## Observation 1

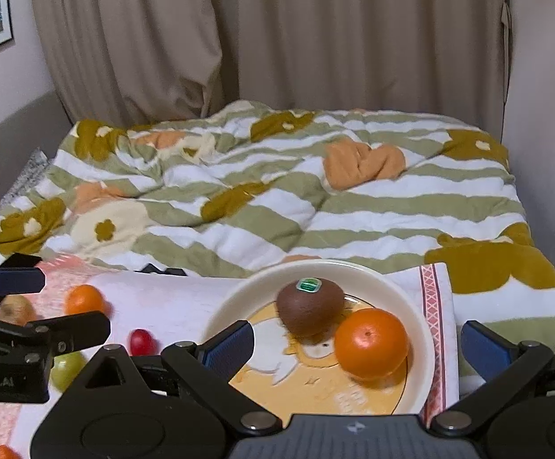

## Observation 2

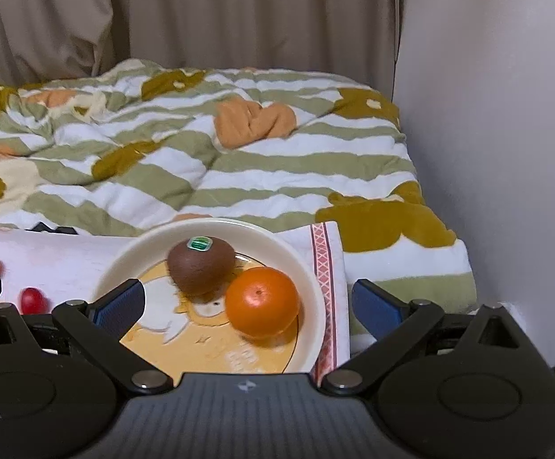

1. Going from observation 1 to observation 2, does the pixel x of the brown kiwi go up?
no
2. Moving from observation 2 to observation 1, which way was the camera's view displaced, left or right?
left
